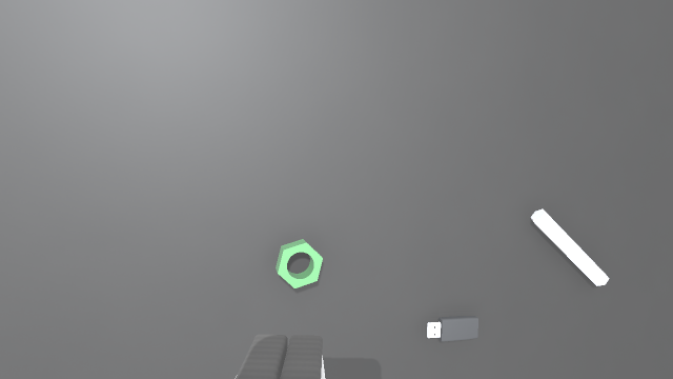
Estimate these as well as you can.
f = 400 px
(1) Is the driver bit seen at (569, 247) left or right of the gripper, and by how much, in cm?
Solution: 14.6 cm right
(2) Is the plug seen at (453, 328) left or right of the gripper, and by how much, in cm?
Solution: 7.7 cm right
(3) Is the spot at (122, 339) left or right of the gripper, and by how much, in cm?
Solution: 8.2 cm left
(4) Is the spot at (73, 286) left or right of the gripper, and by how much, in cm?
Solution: 10.0 cm left
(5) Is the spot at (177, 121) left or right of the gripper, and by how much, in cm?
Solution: 5.8 cm left
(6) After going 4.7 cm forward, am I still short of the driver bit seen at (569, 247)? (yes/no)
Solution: Yes
